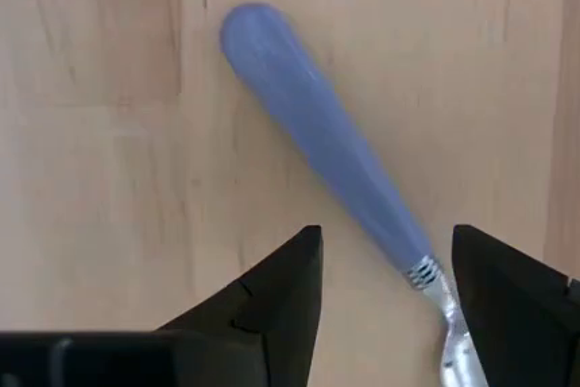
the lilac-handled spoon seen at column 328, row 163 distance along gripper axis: 2.0 cm.
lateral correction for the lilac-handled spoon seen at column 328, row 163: Left.
